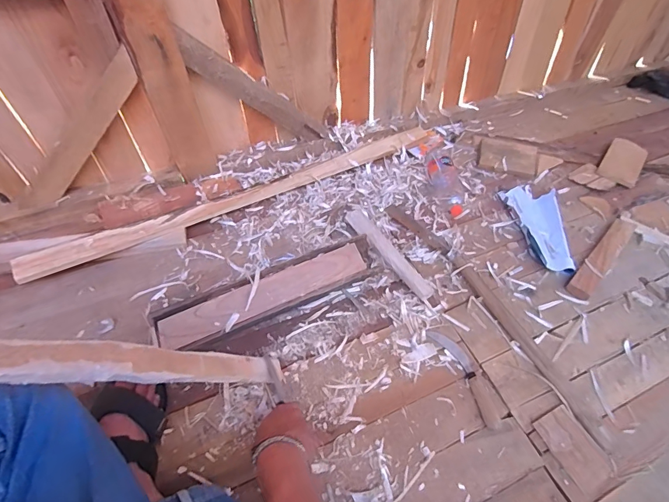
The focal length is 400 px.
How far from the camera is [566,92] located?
1.302m

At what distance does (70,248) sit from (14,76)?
313mm

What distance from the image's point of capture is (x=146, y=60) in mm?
763

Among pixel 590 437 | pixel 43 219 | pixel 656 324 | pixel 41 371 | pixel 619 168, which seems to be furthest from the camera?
pixel 619 168

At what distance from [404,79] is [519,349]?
0.749m

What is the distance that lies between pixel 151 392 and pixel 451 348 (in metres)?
0.513

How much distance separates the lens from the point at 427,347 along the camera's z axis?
0.740 metres

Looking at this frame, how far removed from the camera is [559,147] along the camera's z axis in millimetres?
1119

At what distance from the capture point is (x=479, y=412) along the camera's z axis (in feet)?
2.216

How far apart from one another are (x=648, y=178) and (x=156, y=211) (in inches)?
49.02

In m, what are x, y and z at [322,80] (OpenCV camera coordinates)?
(-0.026, -0.412, 0.978)

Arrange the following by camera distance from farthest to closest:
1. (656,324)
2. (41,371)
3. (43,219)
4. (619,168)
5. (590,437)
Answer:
(619,168) → (43,219) → (656,324) → (590,437) → (41,371)

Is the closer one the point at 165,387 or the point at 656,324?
the point at 165,387

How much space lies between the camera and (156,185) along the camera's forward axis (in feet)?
3.067

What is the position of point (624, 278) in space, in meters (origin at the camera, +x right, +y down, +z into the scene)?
(0.642, 0.061, 0.846)

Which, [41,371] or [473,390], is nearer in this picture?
[41,371]

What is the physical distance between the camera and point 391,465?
0.623 m

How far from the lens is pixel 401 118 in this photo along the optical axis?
114.0 cm

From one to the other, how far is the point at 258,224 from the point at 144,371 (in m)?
0.500

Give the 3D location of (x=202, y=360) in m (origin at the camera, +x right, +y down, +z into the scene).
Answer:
(-0.172, 0.144, 0.543)

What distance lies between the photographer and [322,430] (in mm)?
654

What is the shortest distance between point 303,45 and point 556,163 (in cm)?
73.6

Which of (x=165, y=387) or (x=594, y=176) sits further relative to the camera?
(x=594, y=176)
